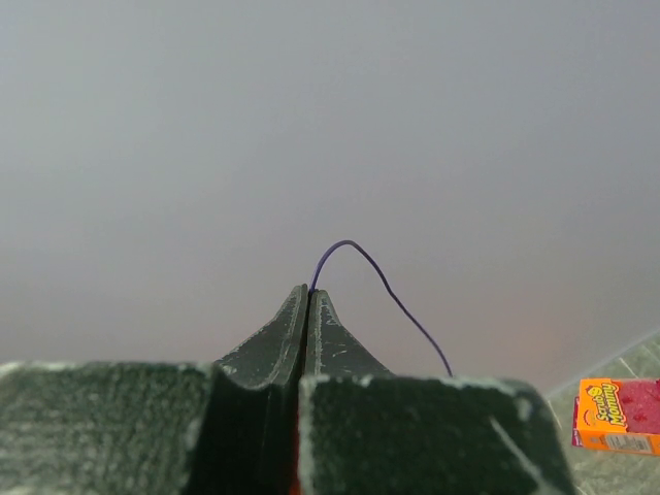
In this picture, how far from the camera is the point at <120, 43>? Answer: 48.1 cm
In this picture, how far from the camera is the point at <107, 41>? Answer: 47.9 cm
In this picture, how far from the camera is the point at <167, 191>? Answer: 53.7 cm
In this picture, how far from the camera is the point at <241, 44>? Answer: 49.8 cm
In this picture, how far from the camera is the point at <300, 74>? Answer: 52.0 cm
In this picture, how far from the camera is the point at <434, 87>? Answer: 55.2 cm
